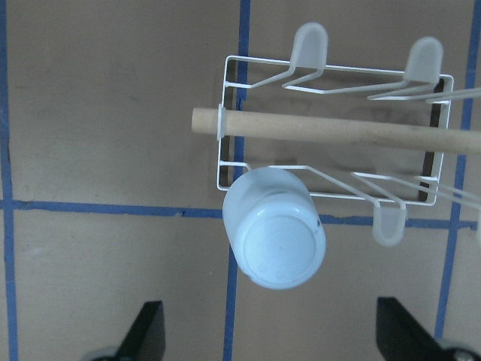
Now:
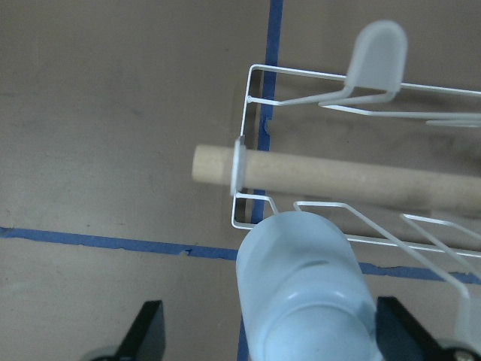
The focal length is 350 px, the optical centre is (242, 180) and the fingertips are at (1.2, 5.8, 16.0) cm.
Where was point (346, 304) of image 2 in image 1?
[299, 215]
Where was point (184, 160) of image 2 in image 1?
[176, 137]
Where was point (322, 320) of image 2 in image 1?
[283, 226]
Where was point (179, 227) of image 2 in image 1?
[174, 193]
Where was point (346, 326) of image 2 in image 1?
[300, 230]
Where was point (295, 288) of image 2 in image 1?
[264, 206]
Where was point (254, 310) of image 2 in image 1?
[236, 225]
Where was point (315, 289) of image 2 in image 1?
[278, 206]
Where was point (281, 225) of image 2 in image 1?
[254, 174]
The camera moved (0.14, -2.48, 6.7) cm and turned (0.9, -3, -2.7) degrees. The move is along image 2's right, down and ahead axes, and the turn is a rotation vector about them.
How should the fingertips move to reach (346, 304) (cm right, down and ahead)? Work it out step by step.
Same point in image 1: (299, 215)
Lens distortion: small
Without the rotation = (299, 215) rotated by (-0.9, 3, 2.7) degrees = (316, 224)
Shift in y = 224 - 304 = -80 px
Pixels from centre = 224 - 180 = 44 px
Depth = (focal length · move down - pixels from centre · move ahead) / shift = (350 · (-2.48) - 44 · 6.7) / (-80) = (-868 - 294.8) / (-80) = -1162.8 / (-80) = 14.5 cm
Right of the camera = (x - centre x) · depth / focal length = (346 - 242) · 14.5 / 350 = 4.3 cm
Down from the camera = (y - centre y) · depth / focal length = (304 - 180) · 14.5 / 350 = 5.1 cm
From the fingertips = (right, down, depth) - fingertips = (4.3, 5.1, 14.5) - (1.2, 5.8, 16.0) = (3.1, -0.7, -1.5) cm
Would the fingertips close on that exact spot? maybe
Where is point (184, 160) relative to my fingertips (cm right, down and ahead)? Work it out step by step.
Same point in image 1: (176, 137)
Lens distortion: small
Without the rotation = (176, 137) rotated by (-0.9, 3, 2.7) degrees = (197, 140)
Shift in y = 140 - 160 = -20 px
Pixels from centre = 140 - 180 = -40 px
Depth = (focal length · move down - pixels from centre · move ahead) / shift = (350 · (-2.48) - (-40) · 6.7) / (-20) = (-868 - (-268)) / (-20) = -600 / (-20) = 30.0 cm
Right of the camera = (x - centre x) · depth / focal length = (184 - 242) · 30.0 / 350 = -5.0 cm
Down from the camera = (y - centre y) · depth / focal length = (160 - 180) · 30.0 / 350 = -1.7 cm
From the fingertips = (right, down, depth) - fingertips = (-5.0, -1.7, 30.0) - (1.2, 5.8, 16.0) = (-6.2, -7.5, 14.0) cm
Would the fingertips close on that exact spot? no
